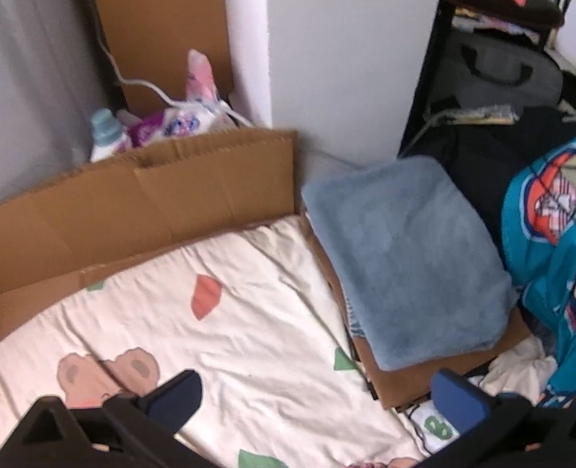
Point (55, 73) sits forty-four centimetres from the camera.
Checking point (422, 438) against point (46, 202), the farther from the camera turns out to be point (46, 202).
The camera sees point (394, 84) at a depth of forty-nine centimetres.
Seen from the camera, point (310, 115) lies at a depth of fifty-one centimetres.
The distance of point (561, 215) from point (422, 438) is about thirty-seven centimetres.
Point (561, 215) has a depth from the camera of thirty-eight centimetres.
